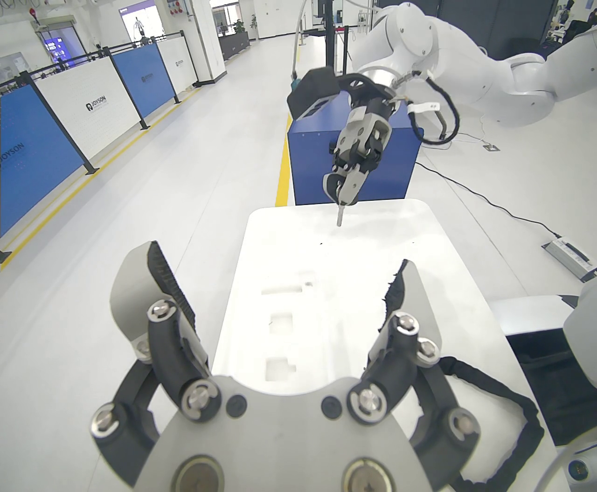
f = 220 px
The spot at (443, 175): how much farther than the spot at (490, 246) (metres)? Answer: 0.53 meters farther.
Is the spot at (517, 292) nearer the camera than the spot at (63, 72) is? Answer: Yes.
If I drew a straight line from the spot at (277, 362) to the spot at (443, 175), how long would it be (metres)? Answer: Close to 2.14 meters.
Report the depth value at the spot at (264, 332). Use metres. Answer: It's 0.47 meters away.
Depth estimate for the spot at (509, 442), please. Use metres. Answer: Estimated at 0.31 meters.
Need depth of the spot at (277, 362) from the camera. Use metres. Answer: Its depth is about 0.42 meters.
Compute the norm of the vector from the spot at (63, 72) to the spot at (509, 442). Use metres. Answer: Straight line: 4.26 meters.
